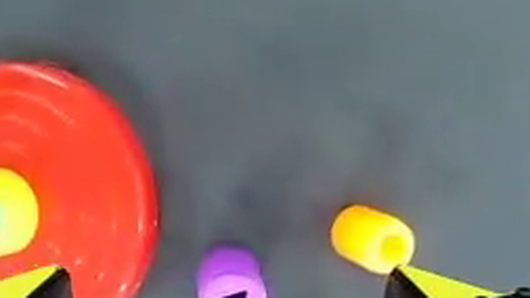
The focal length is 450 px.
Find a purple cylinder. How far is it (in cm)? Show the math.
Location: (233, 286)
Edge pixels: (197, 289), (265, 289)
Size in pixels = 265 - 197 = 68 px
True size ~ 3.1 cm
Depth = focal length * true size / size in pixels = 450 * 3.1 / 68 = 20.5 cm
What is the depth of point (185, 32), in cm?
25.6
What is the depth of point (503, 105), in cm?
26.7
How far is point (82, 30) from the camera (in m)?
0.251
